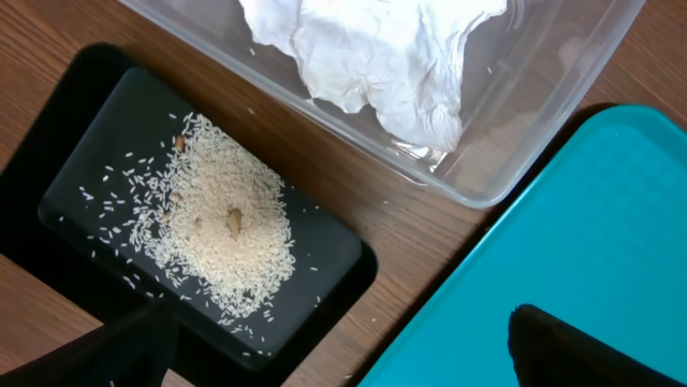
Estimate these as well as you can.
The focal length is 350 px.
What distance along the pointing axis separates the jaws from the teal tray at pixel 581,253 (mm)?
184 millimeters

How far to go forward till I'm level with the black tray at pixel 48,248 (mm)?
183 millimeters

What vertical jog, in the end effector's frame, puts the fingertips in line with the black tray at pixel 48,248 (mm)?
down by 105 millimeters

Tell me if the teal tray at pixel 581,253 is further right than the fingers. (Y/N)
Y

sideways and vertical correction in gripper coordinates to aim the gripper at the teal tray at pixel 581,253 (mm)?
right by 210 millimeters and down by 109 millimeters

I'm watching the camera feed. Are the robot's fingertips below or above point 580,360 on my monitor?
above

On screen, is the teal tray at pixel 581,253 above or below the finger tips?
above

